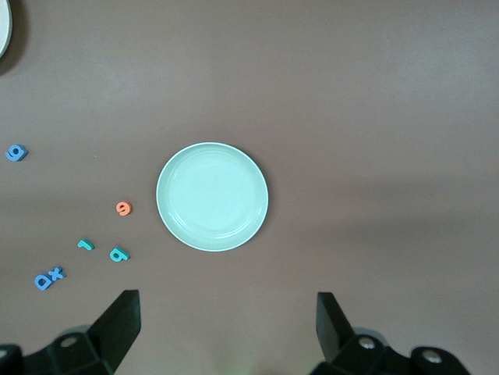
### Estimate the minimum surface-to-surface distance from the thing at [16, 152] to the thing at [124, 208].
About 18.7 cm.

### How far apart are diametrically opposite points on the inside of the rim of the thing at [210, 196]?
About 18.8 cm.

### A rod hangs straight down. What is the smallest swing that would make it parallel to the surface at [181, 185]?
About 85°.

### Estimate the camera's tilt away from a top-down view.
About 13°.

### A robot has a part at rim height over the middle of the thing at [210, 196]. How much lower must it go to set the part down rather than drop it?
About 1.8 cm.

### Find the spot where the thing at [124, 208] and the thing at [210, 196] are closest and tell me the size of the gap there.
About 6.0 cm.

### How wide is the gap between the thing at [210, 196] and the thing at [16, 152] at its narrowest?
About 25.3 cm.

